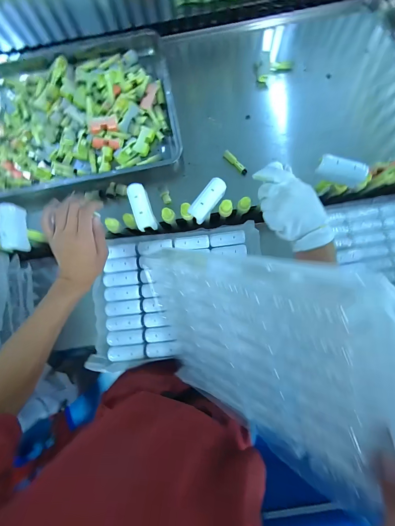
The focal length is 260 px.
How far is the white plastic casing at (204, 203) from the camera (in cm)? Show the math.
Endpoints: (223, 180), (193, 218)
True span ~ 8.0 cm
Apparent span = sqrt((223 - 193)**2 + (218 - 180)**2) = 48 px
Distance from the camera = focal length * true span / apparent span = 260 * 8.0 / 48 = 43.3 cm
